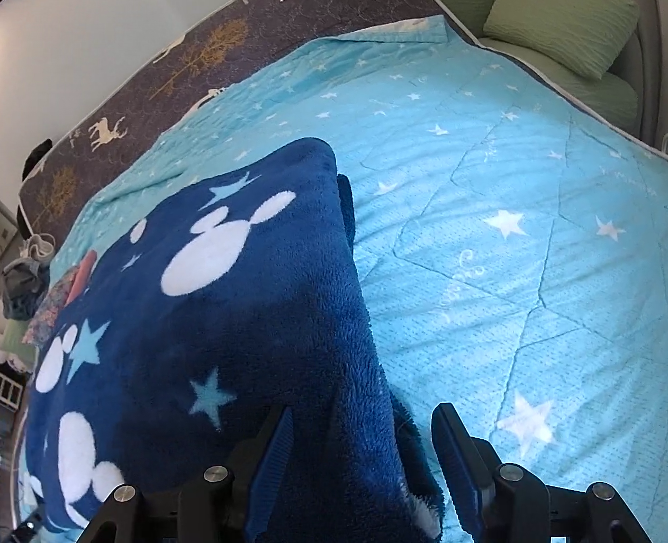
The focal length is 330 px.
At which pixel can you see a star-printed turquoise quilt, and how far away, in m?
(547, 252), 0.182 m

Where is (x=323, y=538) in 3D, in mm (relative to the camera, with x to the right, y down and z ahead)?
(-6, 84, 79)

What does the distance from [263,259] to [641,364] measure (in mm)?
208

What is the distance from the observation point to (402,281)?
0.194m

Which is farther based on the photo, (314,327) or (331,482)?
(314,327)

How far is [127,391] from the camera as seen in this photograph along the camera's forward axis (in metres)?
0.141

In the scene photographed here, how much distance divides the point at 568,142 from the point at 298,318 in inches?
14.82

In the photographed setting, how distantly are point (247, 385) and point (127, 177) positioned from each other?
111.8 centimetres

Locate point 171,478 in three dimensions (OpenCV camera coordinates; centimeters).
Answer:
(-7.2, 8.3, 10.6)

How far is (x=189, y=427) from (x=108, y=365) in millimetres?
90

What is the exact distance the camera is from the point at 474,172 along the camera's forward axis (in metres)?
0.259

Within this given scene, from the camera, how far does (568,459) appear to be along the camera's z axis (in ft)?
0.324

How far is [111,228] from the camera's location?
87.7 centimetres

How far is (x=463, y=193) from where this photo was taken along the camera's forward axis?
0.787 ft

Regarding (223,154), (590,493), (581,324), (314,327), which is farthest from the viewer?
(223,154)

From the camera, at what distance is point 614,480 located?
8.2cm

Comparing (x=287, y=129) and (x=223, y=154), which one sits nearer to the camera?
(x=287, y=129)

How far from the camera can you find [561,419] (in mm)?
112
